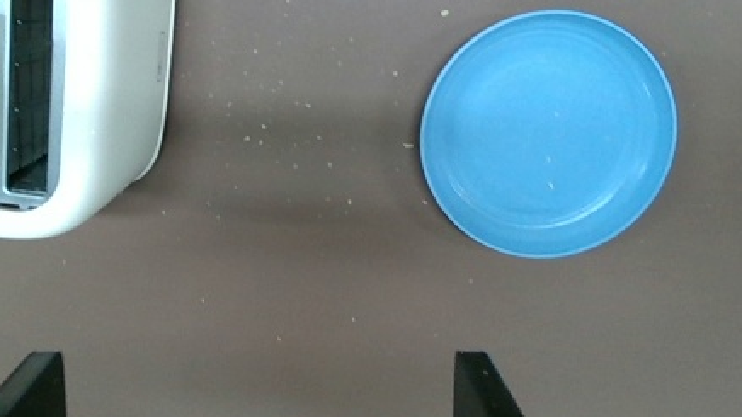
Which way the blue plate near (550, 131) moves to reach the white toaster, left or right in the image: left.
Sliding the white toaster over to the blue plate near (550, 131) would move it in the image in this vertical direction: down.
